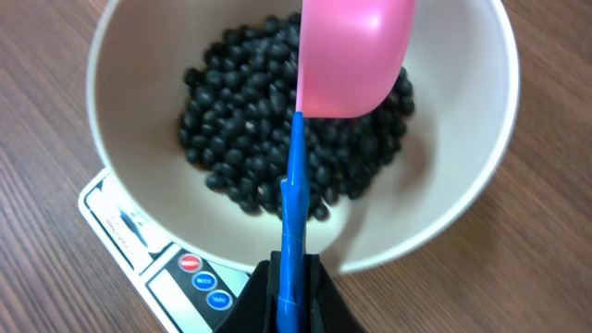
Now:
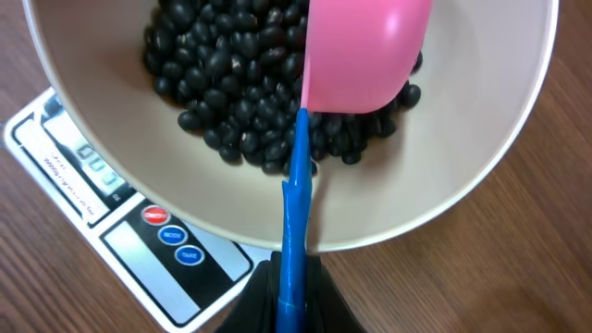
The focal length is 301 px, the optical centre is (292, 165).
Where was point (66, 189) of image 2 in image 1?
[120, 243]
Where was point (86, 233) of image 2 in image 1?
[134, 281]
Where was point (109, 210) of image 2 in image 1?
[153, 260]
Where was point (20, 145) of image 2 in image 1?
[89, 209]
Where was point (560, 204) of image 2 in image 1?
out of view
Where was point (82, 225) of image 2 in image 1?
[132, 274]
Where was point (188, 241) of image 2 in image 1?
[217, 287]
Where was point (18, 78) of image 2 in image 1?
[92, 156]
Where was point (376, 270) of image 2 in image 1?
[412, 314]
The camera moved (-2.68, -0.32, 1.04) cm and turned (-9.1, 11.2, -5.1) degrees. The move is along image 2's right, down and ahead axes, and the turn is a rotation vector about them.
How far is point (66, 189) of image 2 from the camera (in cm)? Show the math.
Match in image 1: (120, 243)
Lens distortion: small
With the camera's turn undone = (120, 243) rotated by (9.1, -11.2, 5.1) degrees = (32, 181)
Parallax in x = 32 − 66 = -34 px
Pixels from centre = 32 − 292 = -260 px
Depth = (focal length × move right − pixels from centre × move ahead) ÷ parallax = (301 × (-2.68) − (-260) × 1.04) ÷ (-34) = (-806.68 − (-270.4)) ÷ (-34) = -536.28 ÷ (-34) = 15.8 cm
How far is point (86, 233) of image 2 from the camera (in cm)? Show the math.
Match in image 1: (134, 281)
Lens distortion: small
With the camera's turn undone = (134, 281) rotated by (9.1, -11.2, 5.1) degrees = (50, 222)
Parallax in x = 50 − 86 = -36 px
Pixels from centre = 50 − 292 = -242 px
Depth = (focal length × move right − pixels from centre × move ahead) ÷ parallax = (301 × (-2.68) − (-242) × 1.04) ÷ (-36) = (-806.68 − (-251.68)) ÷ (-36) = -555 ÷ (-36) = 15.4 cm
